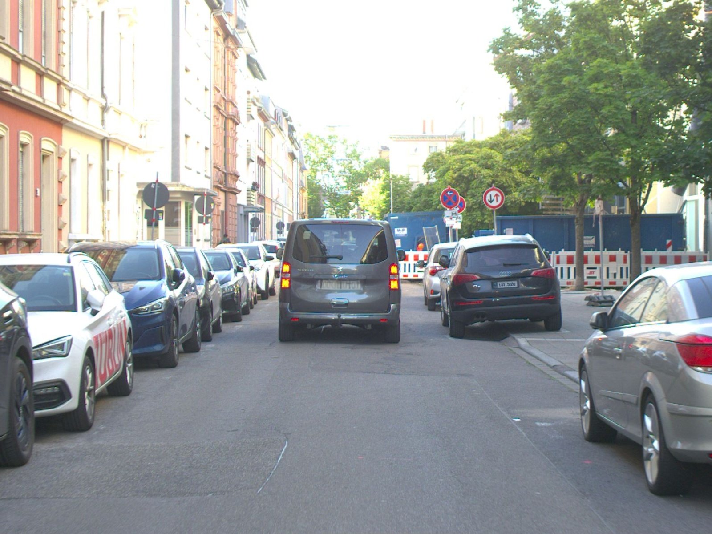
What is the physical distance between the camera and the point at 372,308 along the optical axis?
2223cm

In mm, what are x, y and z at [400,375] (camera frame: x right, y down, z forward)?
(514, 1239, 17513)

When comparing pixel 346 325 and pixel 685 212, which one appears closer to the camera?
pixel 346 325

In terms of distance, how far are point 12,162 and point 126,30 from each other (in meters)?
12.3

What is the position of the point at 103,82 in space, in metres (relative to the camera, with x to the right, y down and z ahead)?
(-6.51, -4.70, 39.31)

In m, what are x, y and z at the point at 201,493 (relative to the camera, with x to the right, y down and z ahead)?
(-0.94, 1.36, 9.24)

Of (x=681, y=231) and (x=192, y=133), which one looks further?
(x=192, y=133)

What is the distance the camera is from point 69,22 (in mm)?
34422

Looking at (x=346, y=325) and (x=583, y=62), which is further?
(x=583, y=62)

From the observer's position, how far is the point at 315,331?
74.6ft

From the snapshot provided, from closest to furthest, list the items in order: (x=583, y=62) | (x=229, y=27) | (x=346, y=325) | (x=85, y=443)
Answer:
(x=85, y=443) < (x=346, y=325) < (x=583, y=62) < (x=229, y=27)

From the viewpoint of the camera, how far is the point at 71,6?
113ft

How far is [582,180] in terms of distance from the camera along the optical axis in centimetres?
3458

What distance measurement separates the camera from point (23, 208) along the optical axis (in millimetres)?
29689

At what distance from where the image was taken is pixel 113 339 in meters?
13.3

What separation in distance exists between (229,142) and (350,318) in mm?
51113

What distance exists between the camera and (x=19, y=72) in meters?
29.2

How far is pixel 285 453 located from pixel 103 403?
7.46 ft

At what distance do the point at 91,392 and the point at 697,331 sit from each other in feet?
17.1

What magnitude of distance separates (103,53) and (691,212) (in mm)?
16638

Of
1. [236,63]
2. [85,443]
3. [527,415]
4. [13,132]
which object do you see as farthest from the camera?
[236,63]

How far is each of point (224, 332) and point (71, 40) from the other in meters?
12.9

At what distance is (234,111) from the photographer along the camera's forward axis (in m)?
76.2
